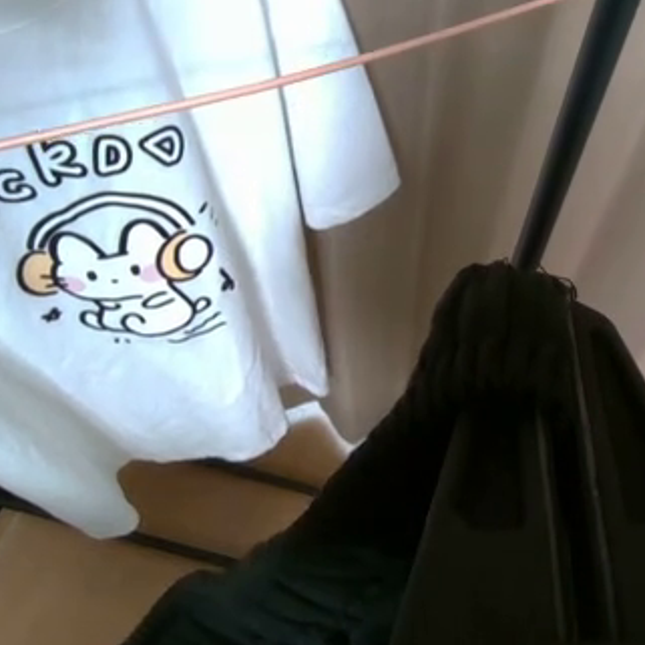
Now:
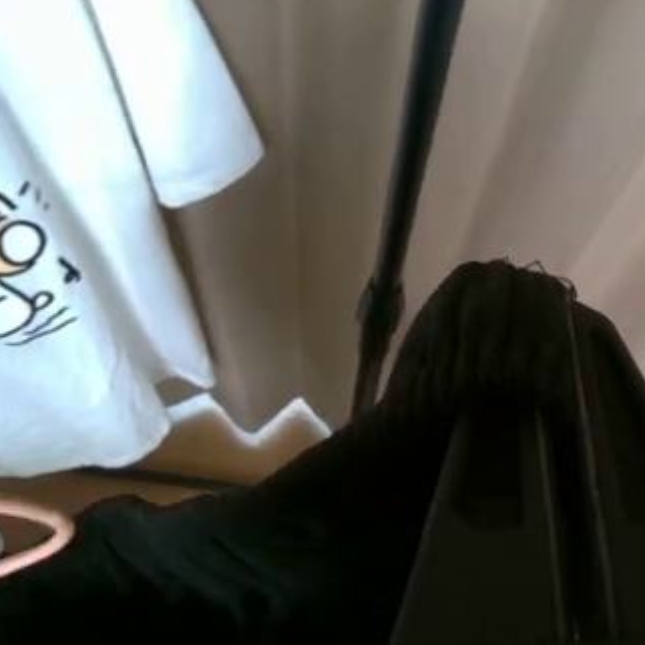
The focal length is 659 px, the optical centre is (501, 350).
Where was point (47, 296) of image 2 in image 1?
[206, 301]
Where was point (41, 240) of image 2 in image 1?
[208, 252]
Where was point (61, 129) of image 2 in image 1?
[238, 159]
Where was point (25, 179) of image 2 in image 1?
[204, 200]
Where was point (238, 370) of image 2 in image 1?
[349, 383]
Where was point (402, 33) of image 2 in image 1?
[538, 85]
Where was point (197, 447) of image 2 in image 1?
[303, 452]
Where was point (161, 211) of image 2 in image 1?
[305, 233]
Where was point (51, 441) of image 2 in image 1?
[187, 431]
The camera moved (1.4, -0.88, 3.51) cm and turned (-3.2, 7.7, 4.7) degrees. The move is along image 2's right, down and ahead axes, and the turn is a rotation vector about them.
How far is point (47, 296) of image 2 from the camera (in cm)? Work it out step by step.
In image 1: (206, 301)
Lens distortion: too large to triangulate
Estimated depth ≈ 56.5 cm
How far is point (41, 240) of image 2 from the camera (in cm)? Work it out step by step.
In image 1: (208, 252)
Lens distortion: too large to triangulate
Estimated depth ≈ 52.5 cm
